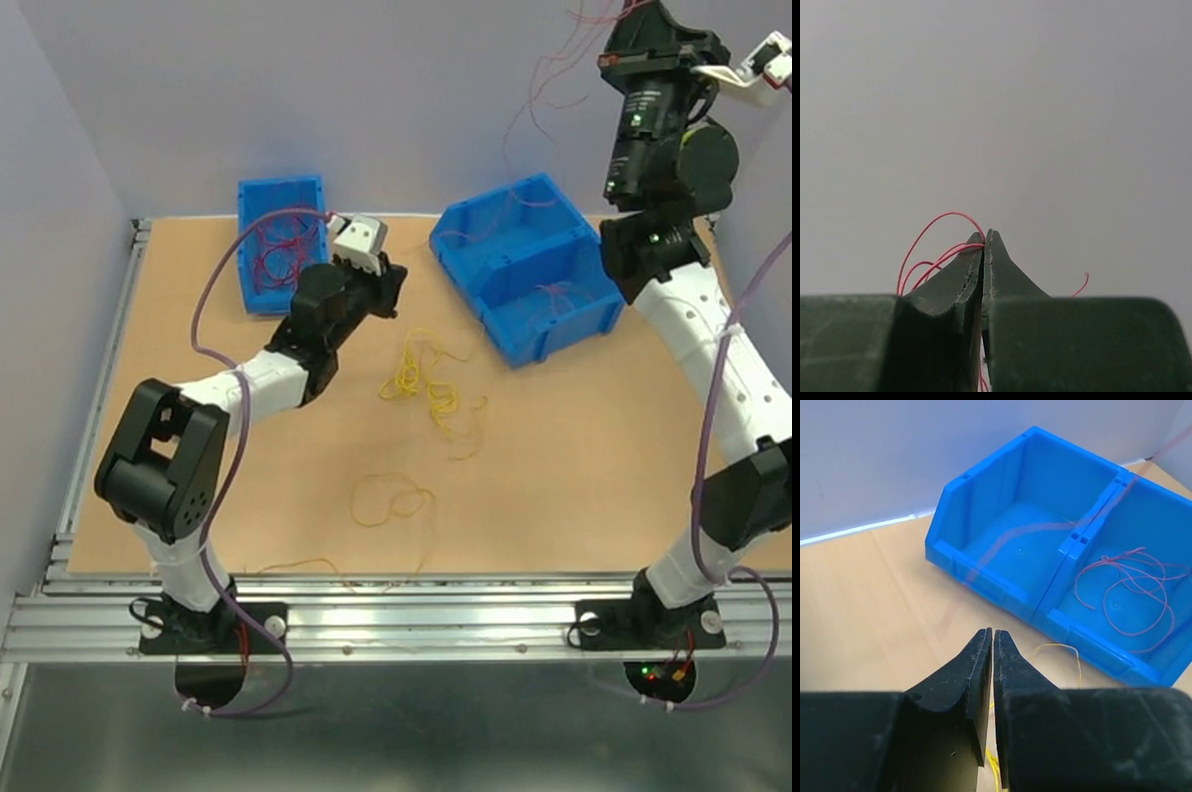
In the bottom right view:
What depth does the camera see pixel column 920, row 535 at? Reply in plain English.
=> Pixel column 920, row 535 appears at a camera distance of 17.9 inches.
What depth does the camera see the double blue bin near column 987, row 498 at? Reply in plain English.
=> The double blue bin near column 987, row 498 appears at a camera distance of 16.8 inches.
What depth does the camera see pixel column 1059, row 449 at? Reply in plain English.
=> Pixel column 1059, row 449 appears at a camera distance of 17.5 inches.
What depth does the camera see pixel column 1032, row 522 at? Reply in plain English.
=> Pixel column 1032, row 522 appears at a camera distance of 19.5 inches.
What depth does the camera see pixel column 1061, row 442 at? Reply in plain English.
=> Pixel column 1061, row 442 appears at a camera distance of 17.3 inches.
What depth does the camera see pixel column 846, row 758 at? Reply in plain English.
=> Pixel column 846, row 758 appears at a camera distance of 1.2 inches.
